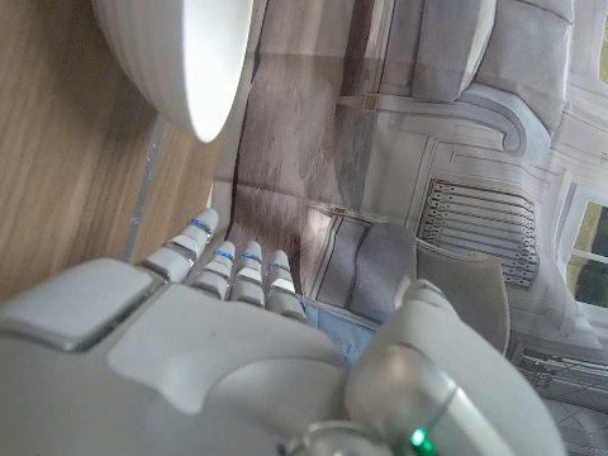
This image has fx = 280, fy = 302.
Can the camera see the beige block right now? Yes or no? no
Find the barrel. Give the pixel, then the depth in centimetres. I can't see the barrel here.
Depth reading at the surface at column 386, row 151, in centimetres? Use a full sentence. The range from the camera to the surface at column 386, row 151 is 50.1 centimetres.
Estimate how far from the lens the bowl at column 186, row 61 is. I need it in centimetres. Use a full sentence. The range from the camera to the bowl at column 186, row 61 is 12.2 centimetres.
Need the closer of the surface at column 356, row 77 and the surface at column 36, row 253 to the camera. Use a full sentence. For the surface at column 356, row 77 versus the surface at column 36, row 253, closer to the camera is the surface at column 36, row 253.
